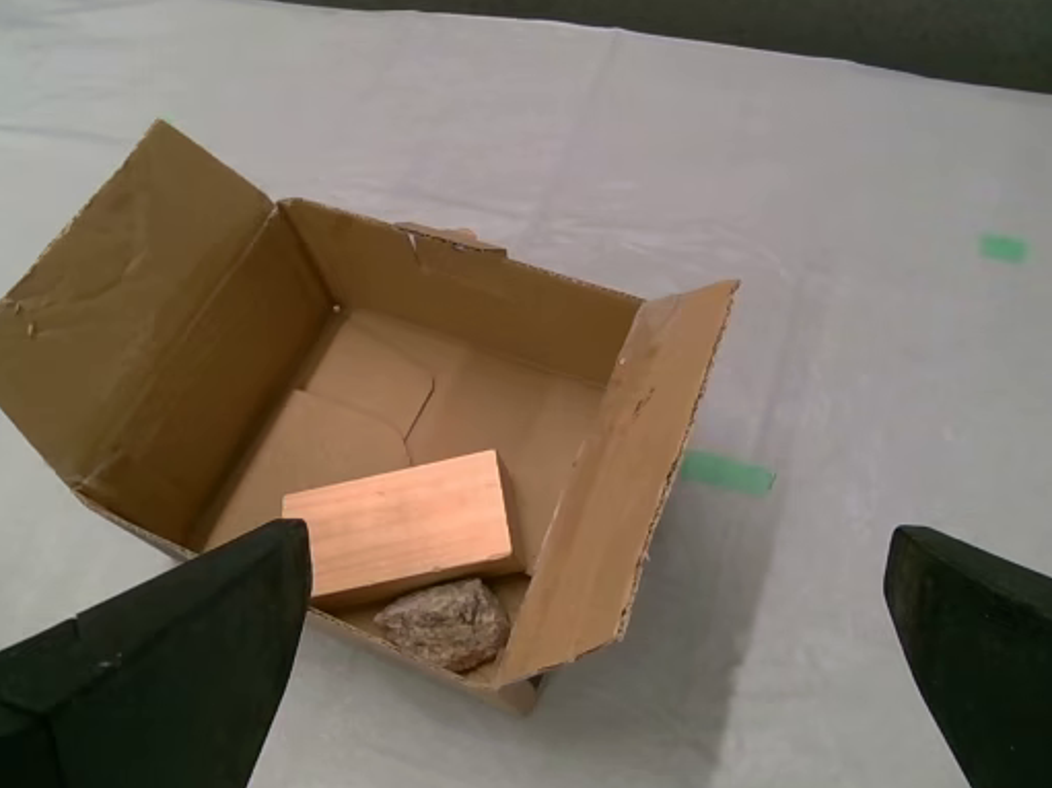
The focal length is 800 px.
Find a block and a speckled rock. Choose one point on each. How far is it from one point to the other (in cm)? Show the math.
Block: at (400, 531), depth: about 42.1 cm
Speckled rock: at (449, 624), depth: about 40.8 cm
Difference across the image: about 5.3 cm
Depth difference = 42.1 - 40.8 = 1.3 cm
Straight-line distance = sqrt(difference across the image^2 + depth difference^2) = sqrt(5.3^2 + 1.3^2) = 5.5 cm
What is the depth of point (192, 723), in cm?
7.6
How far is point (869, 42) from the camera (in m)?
0.704
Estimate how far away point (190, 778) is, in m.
0.077
